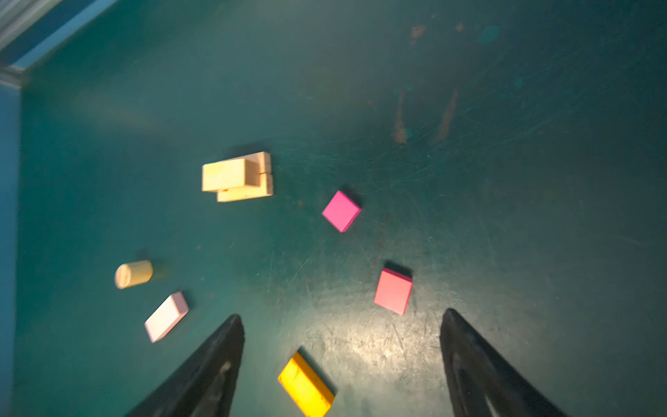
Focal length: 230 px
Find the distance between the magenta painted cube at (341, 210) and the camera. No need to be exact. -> Around 25 cm
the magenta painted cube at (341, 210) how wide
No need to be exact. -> Around 3 cm
